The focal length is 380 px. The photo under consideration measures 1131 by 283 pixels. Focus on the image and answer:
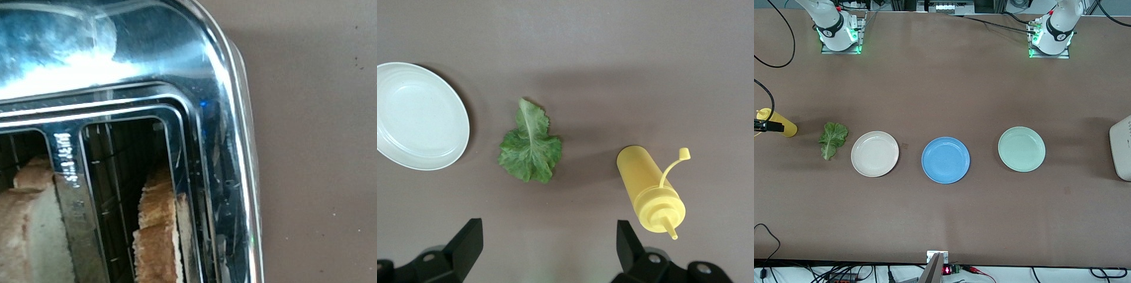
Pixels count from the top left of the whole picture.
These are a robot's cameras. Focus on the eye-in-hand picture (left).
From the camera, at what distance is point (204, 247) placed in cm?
16.0

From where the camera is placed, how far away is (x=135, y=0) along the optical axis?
0.148 meters

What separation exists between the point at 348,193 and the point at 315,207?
31mm

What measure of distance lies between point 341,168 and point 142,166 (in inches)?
7.74

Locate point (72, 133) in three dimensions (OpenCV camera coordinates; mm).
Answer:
(-48, -3, 160)

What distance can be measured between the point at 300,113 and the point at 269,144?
37mm

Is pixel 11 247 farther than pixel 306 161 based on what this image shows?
No

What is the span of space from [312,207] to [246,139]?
205mm

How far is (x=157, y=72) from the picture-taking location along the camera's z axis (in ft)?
0.492

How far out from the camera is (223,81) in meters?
0.151

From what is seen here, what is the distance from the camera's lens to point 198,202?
0.518ft

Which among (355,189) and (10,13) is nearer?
(10,13)

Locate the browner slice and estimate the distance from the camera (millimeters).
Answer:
(164,267), 132 millimeters

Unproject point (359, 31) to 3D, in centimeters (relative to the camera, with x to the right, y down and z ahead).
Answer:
(13.5, -8.6, 30.7)

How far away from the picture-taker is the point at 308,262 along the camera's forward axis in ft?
1.133

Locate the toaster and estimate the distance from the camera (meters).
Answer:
[219, 89], 0.151 meters

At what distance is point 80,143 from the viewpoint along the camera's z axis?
0.529 ft

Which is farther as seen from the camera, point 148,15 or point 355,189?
point 355,189

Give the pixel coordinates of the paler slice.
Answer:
(21,267)

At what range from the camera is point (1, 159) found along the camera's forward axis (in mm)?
179
